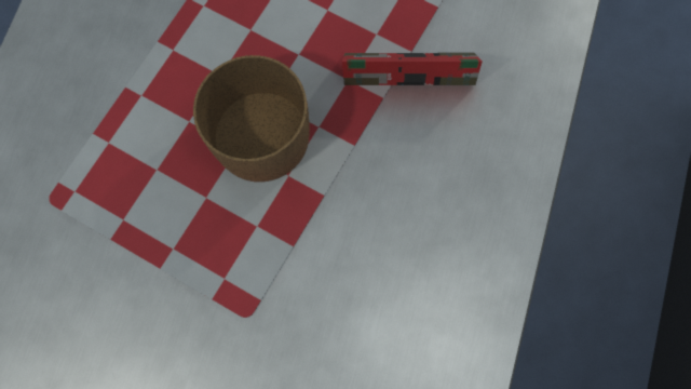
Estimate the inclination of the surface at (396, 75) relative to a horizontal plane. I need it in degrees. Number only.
90

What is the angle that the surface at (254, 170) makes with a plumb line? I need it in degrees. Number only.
3

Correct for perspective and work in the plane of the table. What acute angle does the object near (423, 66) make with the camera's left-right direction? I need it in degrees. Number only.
1

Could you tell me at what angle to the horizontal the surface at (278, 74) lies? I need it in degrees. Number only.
88

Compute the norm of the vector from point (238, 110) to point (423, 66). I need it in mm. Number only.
186

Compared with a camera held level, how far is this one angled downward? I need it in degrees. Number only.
73

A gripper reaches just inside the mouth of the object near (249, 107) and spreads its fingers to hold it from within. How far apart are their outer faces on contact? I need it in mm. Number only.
97

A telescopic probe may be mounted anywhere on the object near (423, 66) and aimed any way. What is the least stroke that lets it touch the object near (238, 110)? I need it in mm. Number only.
46

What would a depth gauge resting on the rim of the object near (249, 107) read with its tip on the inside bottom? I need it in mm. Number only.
69

